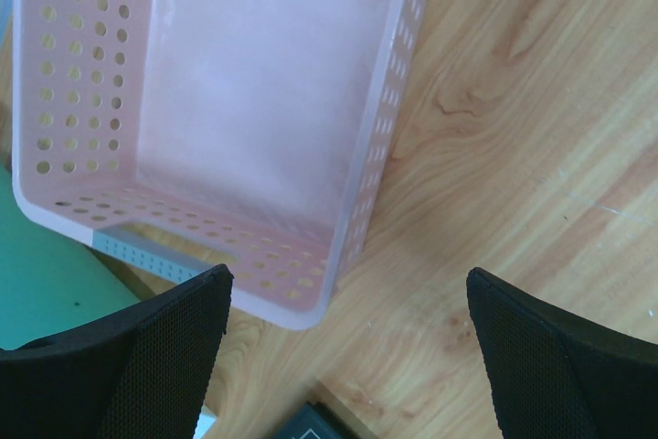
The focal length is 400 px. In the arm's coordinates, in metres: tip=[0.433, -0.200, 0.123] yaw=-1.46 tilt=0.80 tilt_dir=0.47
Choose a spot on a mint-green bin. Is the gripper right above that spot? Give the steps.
Mint-green bin: pixel (37, 287)
Where the gripper would land: (407, 231)
Offset right in the picture ≈ -0.221 m
Offset up in the picture ≈ -0.040 m
Picture right, in the arm's axes = (cos(yaw), sin(yaw)) = (cos(-1.46), sin(-1.46)) = (0.111, -0.994)
Picture up, in the arm's axes = (-sin(yaw), cos(yaw)) = (0.994, 0.111)
Move = offset right × picture right + offset up × picture up = -0.221 × (0.111, -0.994) + (-0.040) × (0.994, 0.111) = (-0.064, 0.215) m
Goal = tip + move = (0.433, -0.200) + (-0.064, 0.215) = (0.369, 0.015) m
Distance to move = √((-0.064)² + 0.215²) = 0.224 m
Lined up (within 0.02 m)? 0.224 ≥ 0.02, so no
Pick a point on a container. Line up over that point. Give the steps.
Container: pixel (206, 109)
Where the gripper would land: (407, 231)
Offset right in the picture ≈ -0.145 m
Offset up in the picture ≈ 0.079 m
Picture right, in the arm's axes = (cos(yaw), sin(yaw)) = (cos(-1.46), sin(-1.46)) = (0.111, -0.994)
Picture up, in the arm's axes = (-sin(yaw), cos(yaw)) = (0.994, 0.111)
Move = offset right × picture right + offset up × picture up = -0.145 × (0.111, -0.994) + 0.079 × (0.994, 0.111) = (0.062, 0.153) m
Goal = tip + move = (0.433, -0.200) + (0.062, 0.153) = (0.495, -0.047) m
Distance to move = √(0.062² + 0.153²) = 0.165 m
Lined up already (within 0.02 m)? 0.165 ≥ 0.02, so no
